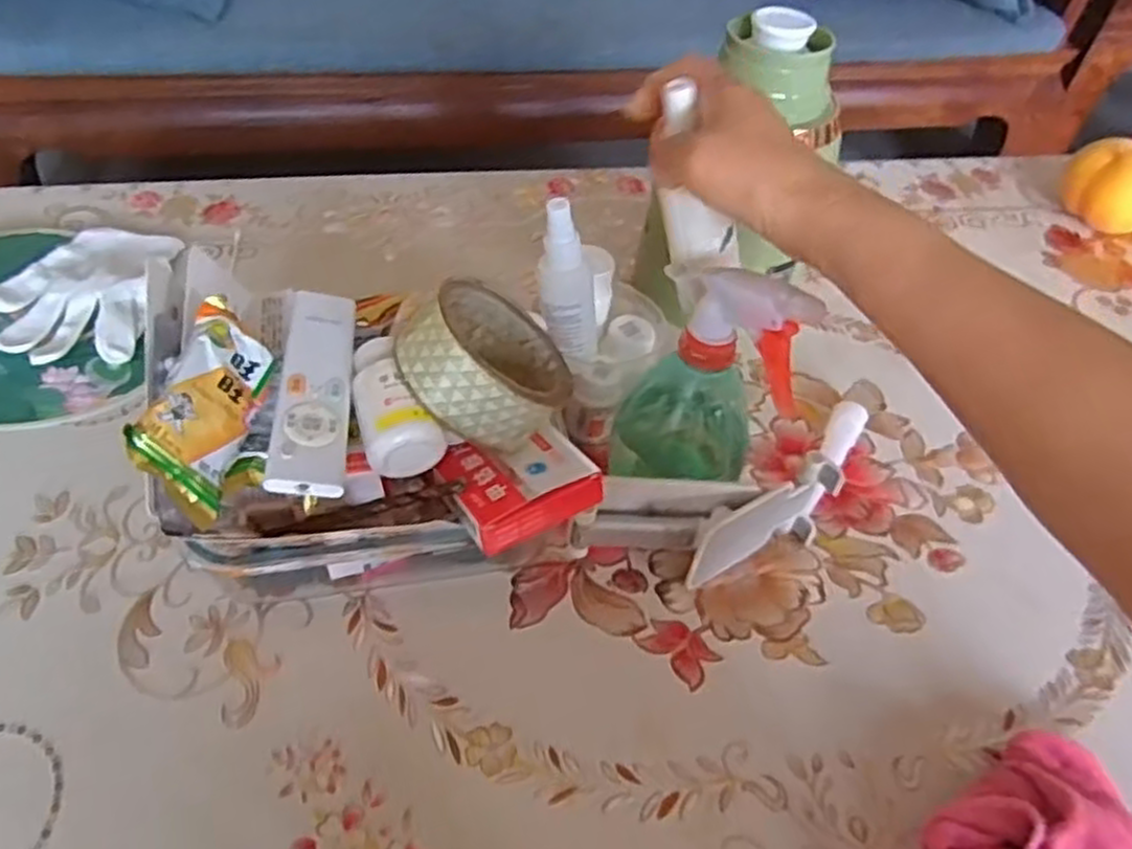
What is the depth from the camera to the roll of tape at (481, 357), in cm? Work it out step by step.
Edges: (412, 300), (536, 433)
Actual size across the line of sight ≈ 9.7 cm
Size in pixels = sqrt((536 - 412)^2 + (433 - 300)^2) = 182 px
Focal length ≈ 790 px
Distance = focal length * actual size / size in pixels = 790 * 9.7 / 182 = 42.1 cm
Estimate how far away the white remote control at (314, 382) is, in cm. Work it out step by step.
Edges: (325, 293), (302, 497)
Actual size across the line of sight ≈ 10.6 cm
Size in pixels = sqrt((325 - 302)^2 + (497 - 293)^2) = 205 px
Distance = focal length * actual size / size in pixels = 790 * 10.6 / 205 = 40.8 cm
